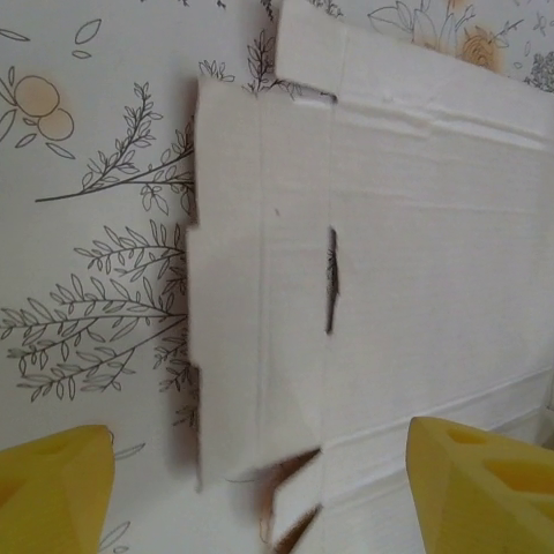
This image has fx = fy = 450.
How much reach is still needed along the approach axis to get level with the paper box at [429, 231]? In cm, please. Number only.

11.9

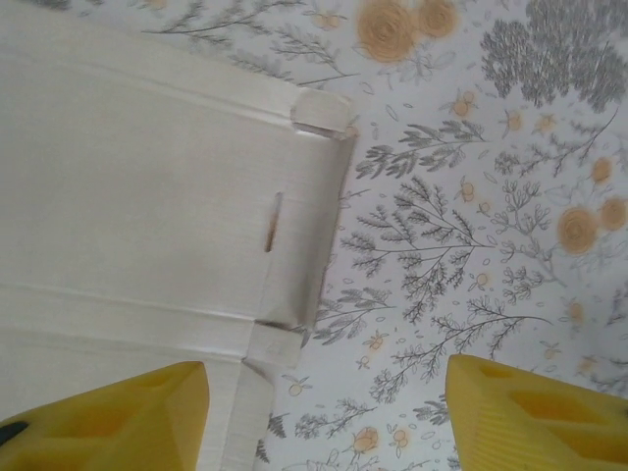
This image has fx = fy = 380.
How much reach is still needed along the approach axis to get level with the paper box at [148, 195]? In cm, please. Number only.

15.1

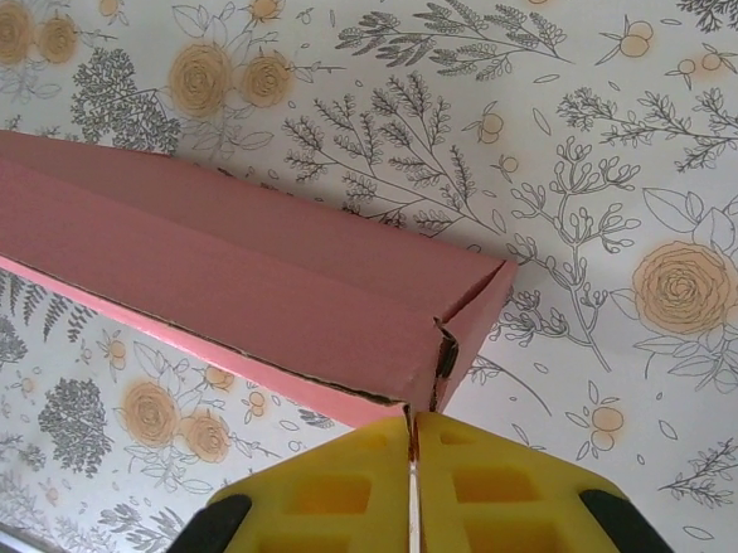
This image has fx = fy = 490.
How much reach is still needed along the approach axis to get level with the box at [239, 276]? In cm, please. Number only.

4.3

